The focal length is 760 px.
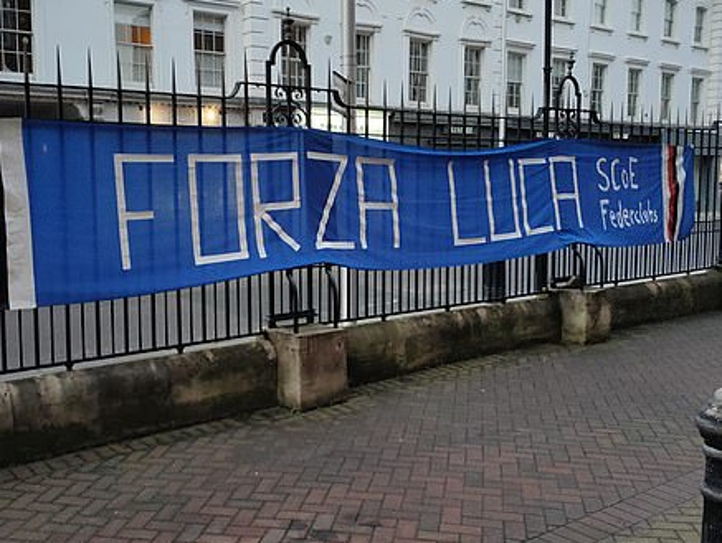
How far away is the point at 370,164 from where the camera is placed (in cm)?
676

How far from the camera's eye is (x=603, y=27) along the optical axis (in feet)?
102

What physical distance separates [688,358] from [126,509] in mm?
6107

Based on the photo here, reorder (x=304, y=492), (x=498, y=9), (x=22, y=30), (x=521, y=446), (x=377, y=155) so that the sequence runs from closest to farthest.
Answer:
1. (x=304, y=492)
2. (x=521, y=446)
3. (x=377, y=155)
4. (x=22, y=30)
5. (x=498, y=9)

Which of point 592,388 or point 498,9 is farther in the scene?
point 498,9

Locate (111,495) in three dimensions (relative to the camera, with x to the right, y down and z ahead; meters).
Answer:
(-1.49, 1.34, 4.47)

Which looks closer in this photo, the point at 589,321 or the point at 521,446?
the point at 521,446

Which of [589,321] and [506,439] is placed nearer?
[506,439]

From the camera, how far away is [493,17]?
2735cm

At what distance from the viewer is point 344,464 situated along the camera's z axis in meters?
5.04

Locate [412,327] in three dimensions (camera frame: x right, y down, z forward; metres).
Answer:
(0.48, 0.53, 7.20)

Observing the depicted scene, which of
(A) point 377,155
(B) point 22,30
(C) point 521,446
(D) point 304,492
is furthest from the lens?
(B) point 22,30

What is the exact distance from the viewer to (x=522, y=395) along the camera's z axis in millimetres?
6699

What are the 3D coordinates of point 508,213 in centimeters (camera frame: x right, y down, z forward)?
(154, -61, 804)

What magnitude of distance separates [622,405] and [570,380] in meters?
0.75

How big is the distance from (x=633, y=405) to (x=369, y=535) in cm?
332

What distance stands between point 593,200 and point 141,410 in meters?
5.94

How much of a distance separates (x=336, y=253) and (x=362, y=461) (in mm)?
2012

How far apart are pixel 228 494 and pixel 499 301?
177 inches

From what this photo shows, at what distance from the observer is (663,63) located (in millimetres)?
34020

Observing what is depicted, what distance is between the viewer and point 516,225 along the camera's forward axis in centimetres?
812

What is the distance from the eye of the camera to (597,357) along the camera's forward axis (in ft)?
26.6

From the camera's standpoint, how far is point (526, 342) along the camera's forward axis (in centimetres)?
843
